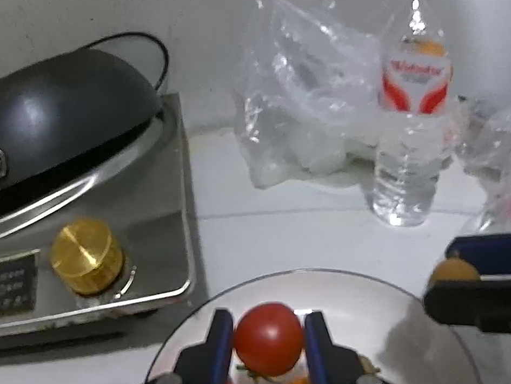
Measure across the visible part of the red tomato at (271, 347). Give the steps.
Real span ≈ 2.8 cm
Edges: (255, 306), (282, 374)
Apparent span = √((282 − 255)² + (374 − 306)²) = 73 px
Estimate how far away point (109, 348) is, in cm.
21.2
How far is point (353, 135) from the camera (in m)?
0.315
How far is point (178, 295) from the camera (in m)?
0.169
